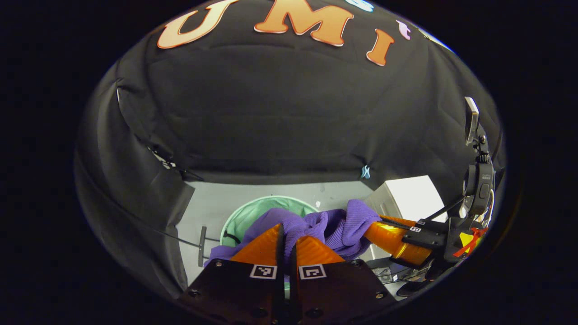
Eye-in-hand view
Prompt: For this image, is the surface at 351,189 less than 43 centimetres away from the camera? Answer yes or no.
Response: no

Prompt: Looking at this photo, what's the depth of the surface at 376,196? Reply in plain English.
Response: 52.5 centimetres or so.

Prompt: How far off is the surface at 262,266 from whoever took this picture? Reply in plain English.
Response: Maybe 7.0 centimetres.

